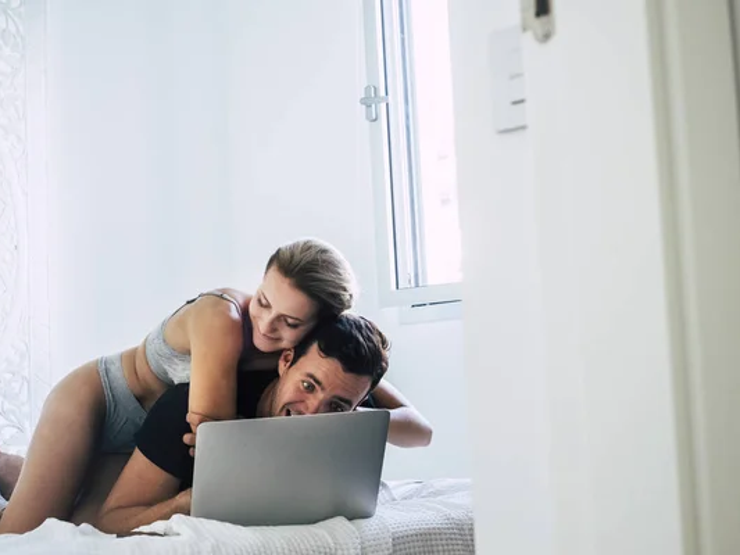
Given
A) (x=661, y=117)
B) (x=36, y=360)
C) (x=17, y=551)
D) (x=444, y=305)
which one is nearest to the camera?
(x=661, y=117)

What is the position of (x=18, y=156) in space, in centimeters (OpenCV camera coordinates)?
(-114, -39, 302)

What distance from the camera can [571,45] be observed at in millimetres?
621

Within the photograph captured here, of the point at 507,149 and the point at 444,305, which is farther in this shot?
the point at 444,305

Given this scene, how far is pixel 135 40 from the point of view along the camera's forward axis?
3294 mm

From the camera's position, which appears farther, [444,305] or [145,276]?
[145,276]

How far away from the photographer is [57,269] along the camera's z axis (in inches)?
123

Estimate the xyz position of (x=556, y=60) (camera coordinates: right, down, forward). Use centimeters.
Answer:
(12, -14, 63)

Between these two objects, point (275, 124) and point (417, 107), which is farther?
point (275, 124)

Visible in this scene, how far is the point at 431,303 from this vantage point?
8.30ft

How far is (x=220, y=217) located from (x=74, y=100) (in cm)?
63

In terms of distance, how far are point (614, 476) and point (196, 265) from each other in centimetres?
282

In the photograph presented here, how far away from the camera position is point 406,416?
6.37 ft

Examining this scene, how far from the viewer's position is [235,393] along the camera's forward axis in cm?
168

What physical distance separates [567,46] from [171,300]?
2.78 m

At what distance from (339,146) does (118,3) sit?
1016mm

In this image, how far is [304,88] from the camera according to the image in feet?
10.0

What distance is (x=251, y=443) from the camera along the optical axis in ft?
4.66

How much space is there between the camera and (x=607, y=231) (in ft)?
1.97

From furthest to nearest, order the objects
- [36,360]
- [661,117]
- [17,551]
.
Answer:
[36,360] > [17,551] > [661,117]

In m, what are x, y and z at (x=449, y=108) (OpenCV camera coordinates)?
(0.22, -0.46, 2.55)

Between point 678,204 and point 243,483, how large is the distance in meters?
1.00

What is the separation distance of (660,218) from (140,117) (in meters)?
2.91
